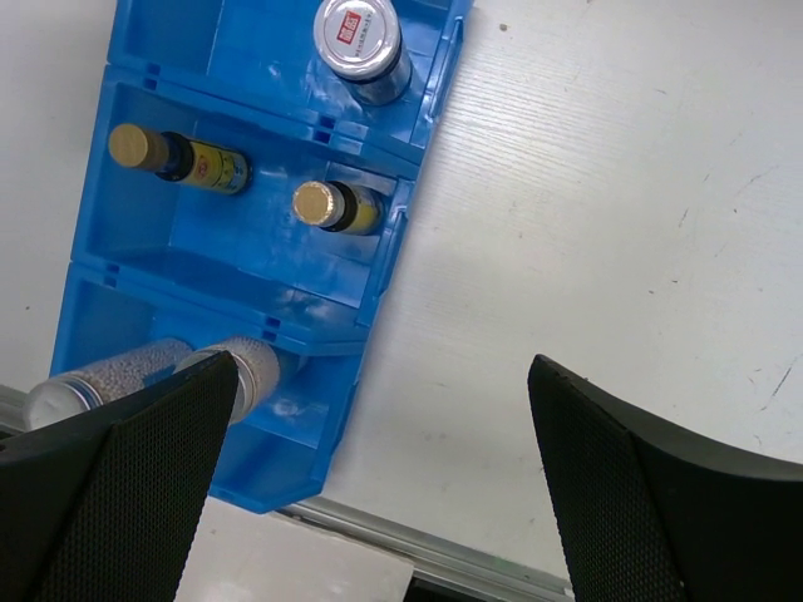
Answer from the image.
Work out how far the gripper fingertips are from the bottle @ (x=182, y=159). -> The straight-line distance between the gripper tips and the bottle @ (x=182, y=159) is 286 mm.
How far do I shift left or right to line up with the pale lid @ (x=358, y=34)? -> The lateral offset of the pale lid @ (x=358, y=34) from the gripper fingertips is 27 mm to the left.
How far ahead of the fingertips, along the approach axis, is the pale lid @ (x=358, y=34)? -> The fingertips would come level with the pale lid @ (x=358, y=34) after a forward move of 286 mm.
